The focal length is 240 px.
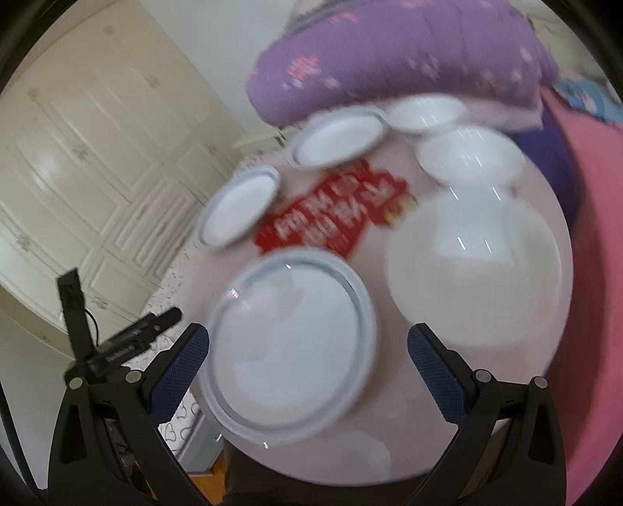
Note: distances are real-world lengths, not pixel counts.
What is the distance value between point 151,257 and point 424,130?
1905 millimetres

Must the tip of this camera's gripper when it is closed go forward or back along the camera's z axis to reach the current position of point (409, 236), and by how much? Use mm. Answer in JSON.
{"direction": "forward", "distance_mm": 43}

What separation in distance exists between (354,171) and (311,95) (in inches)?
17.48

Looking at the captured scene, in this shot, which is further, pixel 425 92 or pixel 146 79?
pixel 146 79

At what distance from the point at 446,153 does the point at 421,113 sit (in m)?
0.121

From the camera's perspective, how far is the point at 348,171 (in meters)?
0.358

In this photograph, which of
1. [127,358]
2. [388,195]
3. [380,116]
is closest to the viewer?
[127,358]

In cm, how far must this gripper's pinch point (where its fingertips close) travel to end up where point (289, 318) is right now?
11.1

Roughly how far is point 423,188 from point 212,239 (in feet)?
1.244

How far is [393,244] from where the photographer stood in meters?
0.167

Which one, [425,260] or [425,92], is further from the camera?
[425,92]

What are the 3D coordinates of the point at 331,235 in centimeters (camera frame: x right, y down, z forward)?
(3.1, -2.5, 29.8)

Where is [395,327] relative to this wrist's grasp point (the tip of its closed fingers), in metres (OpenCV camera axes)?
(0.078, 0.028, 0.067)

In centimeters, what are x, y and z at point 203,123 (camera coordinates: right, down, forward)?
(-85.9, -110.2, 165.2)

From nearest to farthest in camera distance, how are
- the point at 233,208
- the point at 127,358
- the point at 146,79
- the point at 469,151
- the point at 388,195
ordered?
the point at 127,358
the point at 469,151
the point at 388,195
the point at 233,208
the point at 146,79

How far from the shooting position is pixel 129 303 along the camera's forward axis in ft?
4.888

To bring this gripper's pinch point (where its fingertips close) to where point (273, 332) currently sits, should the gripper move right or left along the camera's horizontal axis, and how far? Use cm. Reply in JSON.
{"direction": "left", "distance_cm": 3.5}

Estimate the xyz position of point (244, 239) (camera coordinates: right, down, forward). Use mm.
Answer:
(-103, -27, 390)

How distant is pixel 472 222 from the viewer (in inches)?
6.39

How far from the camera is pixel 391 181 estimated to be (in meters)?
0.302

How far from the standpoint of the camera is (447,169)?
0.721ft

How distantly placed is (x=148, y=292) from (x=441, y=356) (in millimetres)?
2026

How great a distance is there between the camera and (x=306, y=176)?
1.337ft

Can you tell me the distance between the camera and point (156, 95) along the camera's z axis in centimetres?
129.0

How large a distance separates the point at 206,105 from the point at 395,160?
1.981 m

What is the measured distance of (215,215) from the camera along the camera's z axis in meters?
0.479

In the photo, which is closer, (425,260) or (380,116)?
(425,260)
